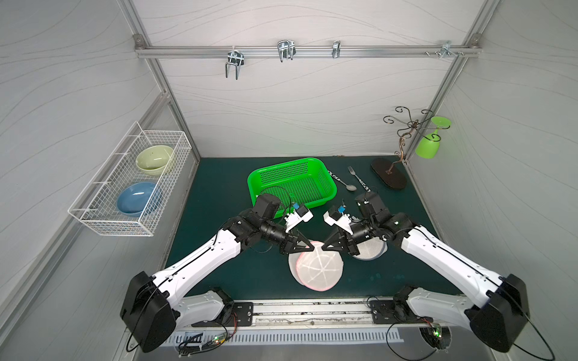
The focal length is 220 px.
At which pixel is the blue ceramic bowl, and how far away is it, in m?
(132, 199), 0.663 m
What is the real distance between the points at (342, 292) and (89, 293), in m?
0.76
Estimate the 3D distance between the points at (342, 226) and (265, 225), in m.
0.22
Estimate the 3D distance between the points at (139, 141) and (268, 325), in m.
0.76
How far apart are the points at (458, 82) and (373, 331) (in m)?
1.01
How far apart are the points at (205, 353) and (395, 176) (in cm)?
107.5
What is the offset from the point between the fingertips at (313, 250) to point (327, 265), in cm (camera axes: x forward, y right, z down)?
0.9, 4.2, 5.0
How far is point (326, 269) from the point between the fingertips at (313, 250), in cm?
7.7
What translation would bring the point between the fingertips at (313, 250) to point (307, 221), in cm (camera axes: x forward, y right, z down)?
-2.9, -2.1, -9.3
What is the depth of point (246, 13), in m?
0.75
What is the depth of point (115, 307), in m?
0.68
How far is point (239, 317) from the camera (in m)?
0.74
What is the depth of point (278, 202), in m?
0.62
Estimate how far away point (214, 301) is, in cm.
61.5
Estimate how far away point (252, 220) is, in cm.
60.5
